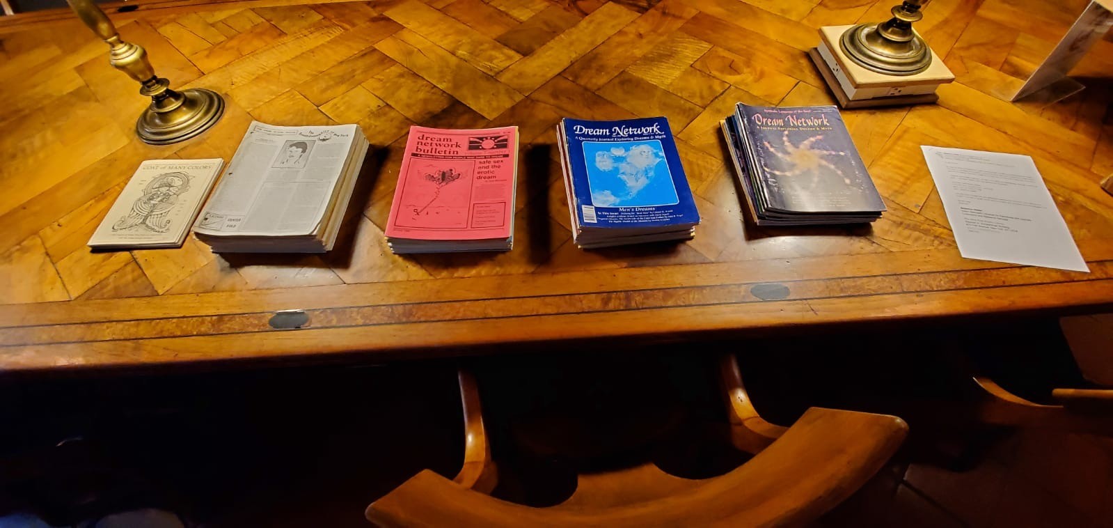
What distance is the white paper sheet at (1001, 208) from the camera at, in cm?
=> 108.2
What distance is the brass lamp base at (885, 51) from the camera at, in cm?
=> 124.8
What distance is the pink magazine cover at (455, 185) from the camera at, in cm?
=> 110.9
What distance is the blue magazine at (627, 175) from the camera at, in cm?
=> 110.0
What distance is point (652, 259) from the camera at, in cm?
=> 103.2
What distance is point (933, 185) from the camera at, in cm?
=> 112.5
